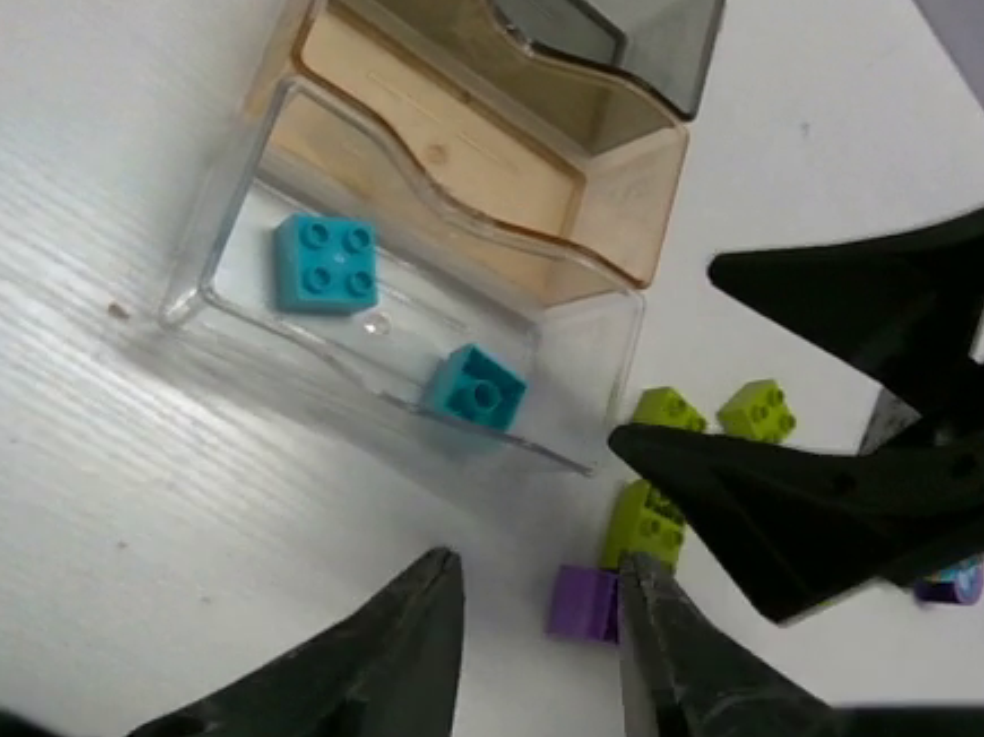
Suppose a cable pulls the purple lego seen at (575,613) and the teal-blue lego seen at (324,252) toward the lens at the same speed. Does the teal-blue lego seen at (324,252) arrive first? No
Suppose I flip the picture like a mirror. Where does the purple lego seen at (575,613) land relative to the teal-blue lego seen at (324,252): left or right? Left
Sweeping upward from the bottom border of the picture, would the teal-blue lego seen at (324,252) be reached before the purple lego seen at (575,613)? No
If the purple lego seen at (575,613) were moved to the other side of the teal-blue lego seen at (324,252), which way would it travel in the picture, left or right? Left
If you crop this photo a little at a time from the top edge, which of the purple lego seen at (575,613) or the teal-blue lego seen at (324,252) gets cut off first? The teal-blue lego
